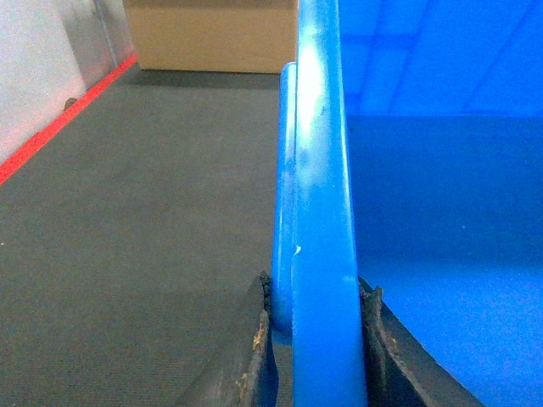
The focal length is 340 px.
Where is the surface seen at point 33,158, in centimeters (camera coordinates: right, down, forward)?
(-46.4, -10.0, 64.6)

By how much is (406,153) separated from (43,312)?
1.355 ft

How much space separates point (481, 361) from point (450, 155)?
16.0 cm

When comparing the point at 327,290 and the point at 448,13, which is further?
the point at 448,13

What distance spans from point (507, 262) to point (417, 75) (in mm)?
154

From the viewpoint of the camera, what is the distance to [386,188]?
0.884ft

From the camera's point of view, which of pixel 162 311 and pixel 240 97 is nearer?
pixel 162 311

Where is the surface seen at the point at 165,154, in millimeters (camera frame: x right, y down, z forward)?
(-215, -107, 652)

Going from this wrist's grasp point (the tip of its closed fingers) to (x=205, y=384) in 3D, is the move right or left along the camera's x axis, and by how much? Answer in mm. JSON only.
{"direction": "left", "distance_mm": 23}

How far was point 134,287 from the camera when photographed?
408 millimetres

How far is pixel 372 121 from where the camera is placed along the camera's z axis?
0.30 m

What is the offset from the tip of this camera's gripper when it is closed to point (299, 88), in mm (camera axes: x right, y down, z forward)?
(-2, -62, 9)

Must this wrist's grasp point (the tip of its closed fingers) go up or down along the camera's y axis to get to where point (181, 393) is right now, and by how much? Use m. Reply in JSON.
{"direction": "down", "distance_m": 0.143}

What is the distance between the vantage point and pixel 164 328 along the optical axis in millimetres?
366

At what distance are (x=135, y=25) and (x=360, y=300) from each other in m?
0.96

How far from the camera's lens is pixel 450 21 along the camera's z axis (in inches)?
8.62

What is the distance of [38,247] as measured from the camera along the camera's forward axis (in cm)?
46.0

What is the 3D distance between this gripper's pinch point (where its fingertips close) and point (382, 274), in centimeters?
15.7

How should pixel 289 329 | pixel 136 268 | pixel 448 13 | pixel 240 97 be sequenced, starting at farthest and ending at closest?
1. pixel 240 97
2. pixel 136 268
3. pixel 448 13
4. pixel 289 329

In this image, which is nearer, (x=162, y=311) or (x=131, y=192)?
(x=162, y=311)

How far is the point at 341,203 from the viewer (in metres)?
0.09

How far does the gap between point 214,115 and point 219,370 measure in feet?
2.53

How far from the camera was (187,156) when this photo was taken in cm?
64.8

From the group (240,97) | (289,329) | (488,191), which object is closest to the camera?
(289,329)

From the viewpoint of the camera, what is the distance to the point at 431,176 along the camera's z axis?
27.7 centimetres

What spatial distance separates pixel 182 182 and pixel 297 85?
1.645 ft

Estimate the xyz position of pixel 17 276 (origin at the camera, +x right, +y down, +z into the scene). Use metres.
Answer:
(-0.321, 0.081, 0.419)
